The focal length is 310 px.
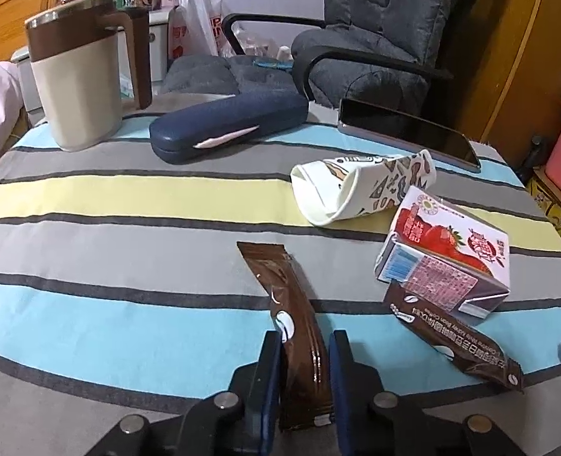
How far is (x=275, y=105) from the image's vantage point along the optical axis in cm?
26.0

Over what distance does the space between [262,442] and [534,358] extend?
0.17 metres

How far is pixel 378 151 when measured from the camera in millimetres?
271

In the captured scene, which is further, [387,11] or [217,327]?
[387,11]

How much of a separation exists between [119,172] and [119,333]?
0.13 meters

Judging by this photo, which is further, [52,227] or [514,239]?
[514,239]

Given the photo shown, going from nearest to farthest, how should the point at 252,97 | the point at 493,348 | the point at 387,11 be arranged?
the point at 493,348 → the point at 252,97 → the point at 387,11

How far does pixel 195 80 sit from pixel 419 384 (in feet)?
1.83

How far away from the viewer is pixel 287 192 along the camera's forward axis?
0.687ft

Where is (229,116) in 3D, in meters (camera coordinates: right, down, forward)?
(-0.042, -0.089, 0.236)

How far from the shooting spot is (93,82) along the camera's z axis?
20.4 centimetres

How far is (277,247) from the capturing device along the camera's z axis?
0.505 feet

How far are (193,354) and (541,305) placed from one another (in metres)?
0.22

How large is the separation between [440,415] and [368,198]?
11.4 cm

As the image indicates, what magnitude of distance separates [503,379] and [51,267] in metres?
0.25

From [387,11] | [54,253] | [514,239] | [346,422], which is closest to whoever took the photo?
[346,422]

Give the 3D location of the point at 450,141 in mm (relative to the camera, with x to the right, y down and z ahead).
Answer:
(188, -102, 303)

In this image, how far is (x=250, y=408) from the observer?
7.4 cm

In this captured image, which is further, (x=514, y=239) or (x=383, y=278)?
(x=514, y=239)

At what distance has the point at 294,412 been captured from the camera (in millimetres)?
100

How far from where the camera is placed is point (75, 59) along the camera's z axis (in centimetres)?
17.8

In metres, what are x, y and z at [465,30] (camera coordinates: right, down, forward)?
(0.376, -0.435, 0.476)

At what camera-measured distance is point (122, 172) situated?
0.21 metres
